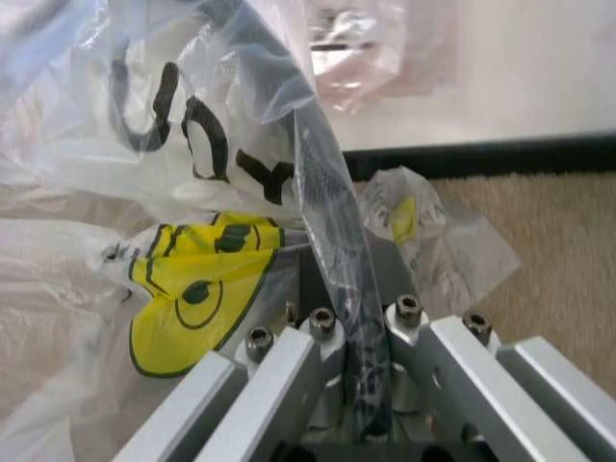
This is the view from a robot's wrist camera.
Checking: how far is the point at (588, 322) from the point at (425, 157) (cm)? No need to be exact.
Somewhere around 25 centimeters.
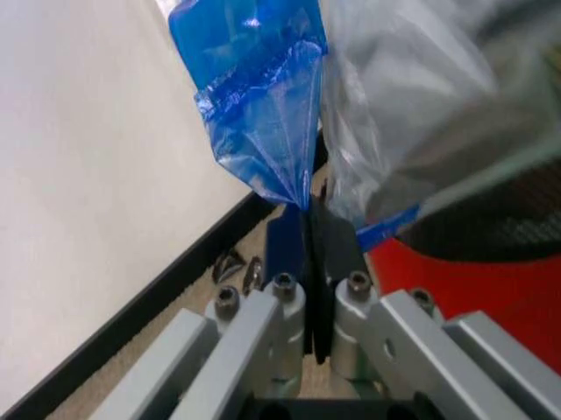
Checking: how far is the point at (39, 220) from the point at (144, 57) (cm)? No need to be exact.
Somewhere around 23 centimeters.
